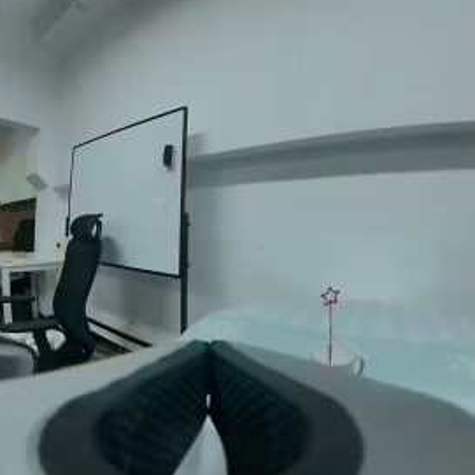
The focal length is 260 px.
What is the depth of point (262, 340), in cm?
72.9
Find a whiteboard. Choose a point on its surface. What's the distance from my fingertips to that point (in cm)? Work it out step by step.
Where the fingertips would meet: pixel (194, 336), depth ~ 10.7 cm
Whiteboard: pixel (121, 179), depth ~ 160.4 cm
Ahead = object depth - fingertip depth = 160.4 - 10.7 = 149.7 cm
Right of the fingertips ~ -55.1 cm
Down from the fingertips ~ -25.2 cm
Distance = sqrt(ahead**2 + right**2 + down**2) = sqrt(149.7**2 + (-55.1)**2 + (-25.2)**2) = 161.5 cm
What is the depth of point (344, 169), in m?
1.170
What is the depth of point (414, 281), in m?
0.957
